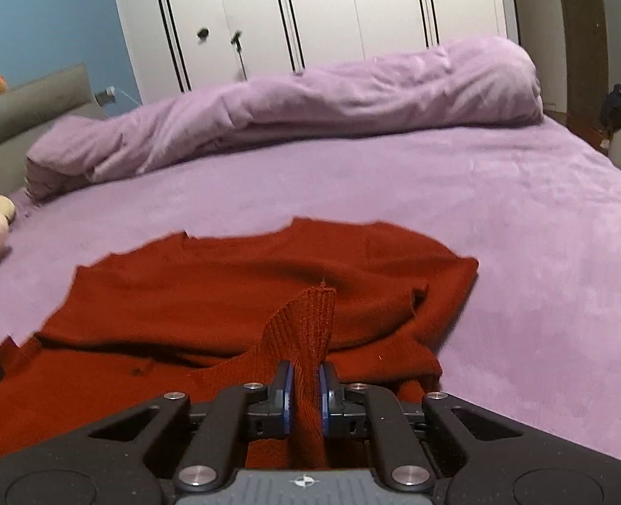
Let me know the depth of pixel (381, 216).
42.1 centimetres, roughly.

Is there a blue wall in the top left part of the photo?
Yes, there is

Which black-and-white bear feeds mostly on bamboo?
The giant panda

How much distance lies between pixel (234, 187) and the rumpled purple duvet at (300, 97), point to point?
That's roughly 28.9 centimetres.

Camera-to-rumpled purple duvet at (300, 97) range?
Approximately 75.7 centimetres.

What is the distance between the camera and pixel (234, 187)?
Pixel (234, 187) sits about 62.5 centimetres away.

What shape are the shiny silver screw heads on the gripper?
Round

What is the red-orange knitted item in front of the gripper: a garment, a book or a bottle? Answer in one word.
Garment

